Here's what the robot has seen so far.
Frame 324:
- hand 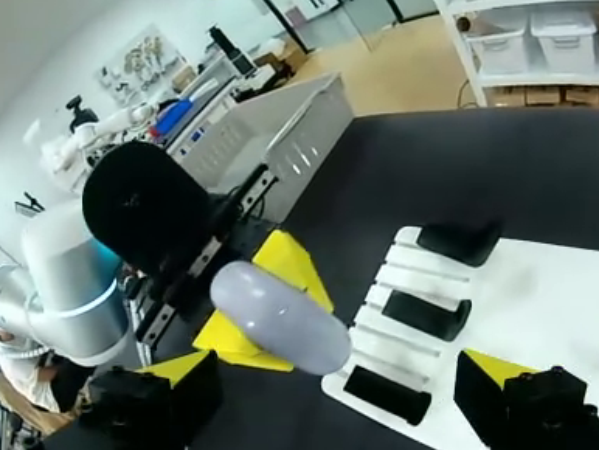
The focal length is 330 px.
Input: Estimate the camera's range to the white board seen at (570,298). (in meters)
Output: ~0.153 meters
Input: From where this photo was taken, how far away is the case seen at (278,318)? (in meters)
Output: ~0.106 meters
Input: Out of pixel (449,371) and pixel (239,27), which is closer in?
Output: Pixel (449,371)
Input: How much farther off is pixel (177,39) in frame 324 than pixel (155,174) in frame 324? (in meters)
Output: ~3.615 meters
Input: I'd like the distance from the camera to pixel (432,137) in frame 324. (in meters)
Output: ~0.348 meters
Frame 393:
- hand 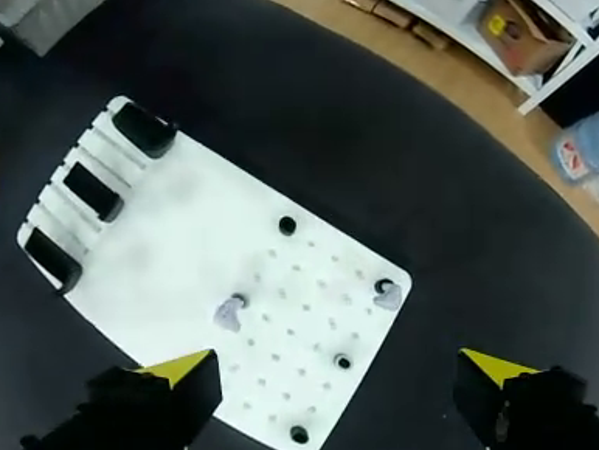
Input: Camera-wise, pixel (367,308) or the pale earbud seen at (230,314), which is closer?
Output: The pale earbud seen at (230,314)
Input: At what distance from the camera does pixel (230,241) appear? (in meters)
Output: ~0.225 meters
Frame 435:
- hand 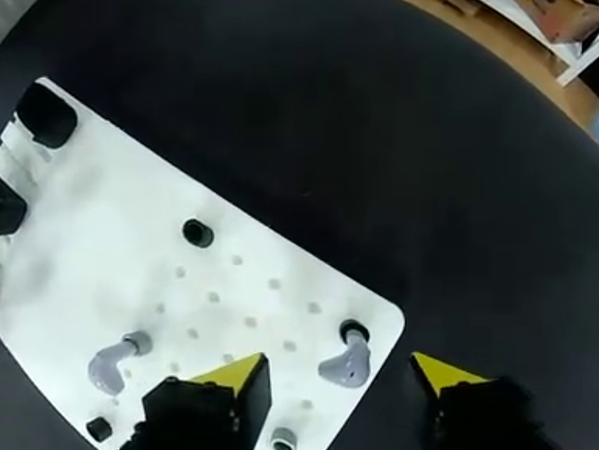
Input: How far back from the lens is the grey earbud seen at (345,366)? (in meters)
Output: ~0.100 meters
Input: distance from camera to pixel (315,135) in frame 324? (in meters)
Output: ~0.440 meters
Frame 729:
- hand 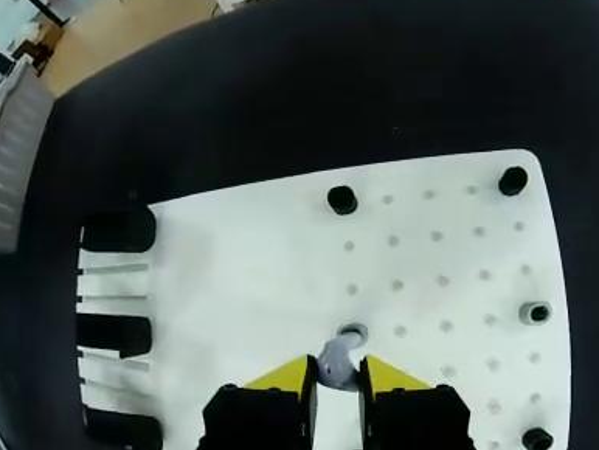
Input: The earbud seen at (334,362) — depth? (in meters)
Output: ~0.097 meters
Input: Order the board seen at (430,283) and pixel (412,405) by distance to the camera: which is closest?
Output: Pixel (412,405)
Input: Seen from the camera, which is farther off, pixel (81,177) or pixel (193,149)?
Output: Pixel (81,177)
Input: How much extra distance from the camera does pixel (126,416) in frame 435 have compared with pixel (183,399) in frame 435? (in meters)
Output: ~0.055 meters
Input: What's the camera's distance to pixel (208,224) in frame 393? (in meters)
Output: ~0.227 meters
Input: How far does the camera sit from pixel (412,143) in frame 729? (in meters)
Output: ~0.155 meters
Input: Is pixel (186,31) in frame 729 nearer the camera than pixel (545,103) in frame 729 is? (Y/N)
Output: N
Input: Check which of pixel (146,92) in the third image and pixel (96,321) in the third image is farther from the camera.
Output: Pixel (146,92) in the third image
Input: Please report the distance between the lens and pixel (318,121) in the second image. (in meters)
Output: ~0.264 meters
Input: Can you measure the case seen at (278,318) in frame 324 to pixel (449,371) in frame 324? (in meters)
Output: ~0.142 meters
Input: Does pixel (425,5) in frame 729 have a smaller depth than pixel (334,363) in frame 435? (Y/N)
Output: N
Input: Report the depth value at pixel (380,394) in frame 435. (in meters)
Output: ~0.133 meters
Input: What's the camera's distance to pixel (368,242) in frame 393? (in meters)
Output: ~0.239 meters
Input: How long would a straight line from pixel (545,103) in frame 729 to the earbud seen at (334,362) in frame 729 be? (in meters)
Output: ~0.173 meters
